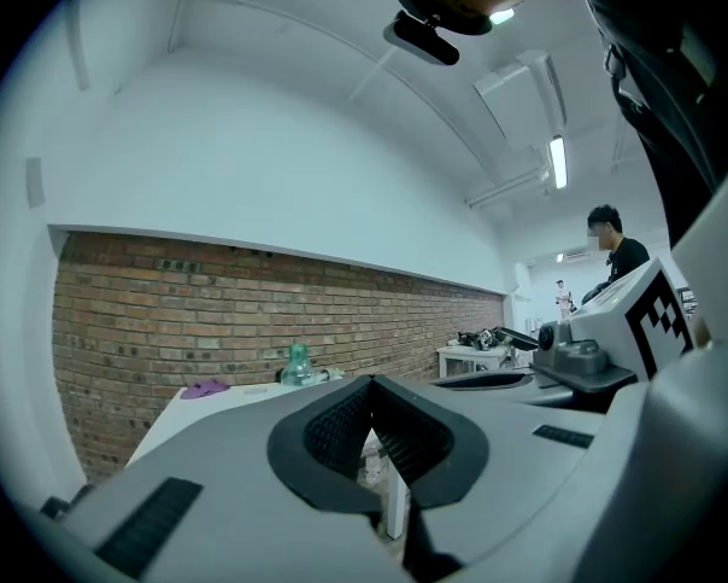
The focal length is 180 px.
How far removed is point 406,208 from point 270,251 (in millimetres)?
1182

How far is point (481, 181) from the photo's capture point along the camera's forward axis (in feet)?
7.931

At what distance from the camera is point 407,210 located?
59.28 inches

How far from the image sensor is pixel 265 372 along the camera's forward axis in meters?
0.830

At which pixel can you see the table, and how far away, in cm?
[224, 402], 55.3 cm

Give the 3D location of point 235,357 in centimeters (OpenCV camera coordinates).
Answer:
(-62.2, 32.2, 75.9)

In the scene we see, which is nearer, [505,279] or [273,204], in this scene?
[273,204]

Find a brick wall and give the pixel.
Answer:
(166,331)

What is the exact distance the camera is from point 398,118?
1557mm

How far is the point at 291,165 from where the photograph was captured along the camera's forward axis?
903 mm

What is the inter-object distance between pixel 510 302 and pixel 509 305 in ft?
0.279

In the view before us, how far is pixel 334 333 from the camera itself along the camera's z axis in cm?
109.2

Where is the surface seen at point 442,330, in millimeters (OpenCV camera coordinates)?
(829, 410, 1805)

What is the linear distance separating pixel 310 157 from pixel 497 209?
391.3 cm

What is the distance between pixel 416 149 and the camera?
1.853 meters

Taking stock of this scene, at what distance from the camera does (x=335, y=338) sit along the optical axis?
1.091 m

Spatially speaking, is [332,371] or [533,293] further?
[533,293]

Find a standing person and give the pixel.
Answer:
[612,254]

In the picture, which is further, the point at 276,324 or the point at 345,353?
the point at 345,353

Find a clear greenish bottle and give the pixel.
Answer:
(299, 365)

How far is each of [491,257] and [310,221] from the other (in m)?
3.259
